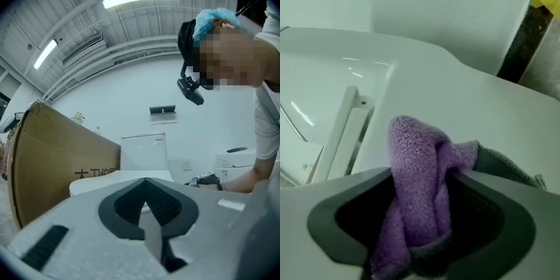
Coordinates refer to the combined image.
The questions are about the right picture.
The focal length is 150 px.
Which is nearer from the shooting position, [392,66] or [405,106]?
[405,106]

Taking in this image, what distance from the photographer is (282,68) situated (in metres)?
0.226

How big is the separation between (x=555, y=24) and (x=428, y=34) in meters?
0.384

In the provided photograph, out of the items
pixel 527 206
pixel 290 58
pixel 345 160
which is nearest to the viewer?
pixel 527 206

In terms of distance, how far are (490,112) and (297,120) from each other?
18.98 inches

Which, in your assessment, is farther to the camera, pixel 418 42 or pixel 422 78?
pixel 418 42

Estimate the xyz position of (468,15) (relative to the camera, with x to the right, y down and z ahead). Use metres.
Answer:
(0.134, -0.330, 0.316)

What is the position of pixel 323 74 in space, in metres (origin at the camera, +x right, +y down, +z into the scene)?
(-0.177, -0.107, 0.233)

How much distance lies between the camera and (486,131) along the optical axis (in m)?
0.190

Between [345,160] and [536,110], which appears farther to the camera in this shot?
[536,110]

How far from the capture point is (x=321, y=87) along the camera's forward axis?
10.25 inches

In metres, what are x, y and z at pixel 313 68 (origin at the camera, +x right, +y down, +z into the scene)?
(-0.195, -0.116, 0.223)

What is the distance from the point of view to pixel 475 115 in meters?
0.198

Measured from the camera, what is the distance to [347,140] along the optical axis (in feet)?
0.478

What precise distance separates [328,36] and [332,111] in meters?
0.164

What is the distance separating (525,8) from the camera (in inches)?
10.36

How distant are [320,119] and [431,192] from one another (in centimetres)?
37.7

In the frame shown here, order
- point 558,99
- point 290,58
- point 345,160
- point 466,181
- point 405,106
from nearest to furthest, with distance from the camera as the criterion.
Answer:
point 466,181 < point 345,160 < point 405,106 < point 290,58 < point 558,99

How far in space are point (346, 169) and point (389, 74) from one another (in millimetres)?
138

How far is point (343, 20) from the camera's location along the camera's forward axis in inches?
13.90

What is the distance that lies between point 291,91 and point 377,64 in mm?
233

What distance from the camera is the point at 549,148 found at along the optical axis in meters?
0.203

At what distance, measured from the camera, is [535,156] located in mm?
190
